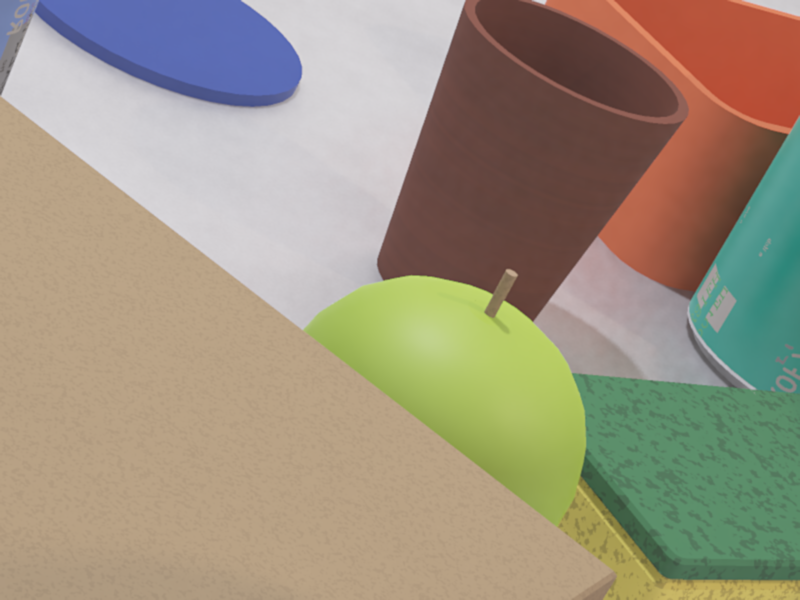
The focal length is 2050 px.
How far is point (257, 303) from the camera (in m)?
0.386
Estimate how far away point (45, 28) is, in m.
0.597
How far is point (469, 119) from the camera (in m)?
0.519
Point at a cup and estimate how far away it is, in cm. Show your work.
Pixel: (526, 151)
Edges: (421, 128), (626, 197)
Apparent size = √((626 - 421)² + (197 - 128)²) = 216 px
Real size ≈ 5.7 cm
Distance = focal length × real size / apparent size = 2050 × 5.7 / 216 = 54.1 cm
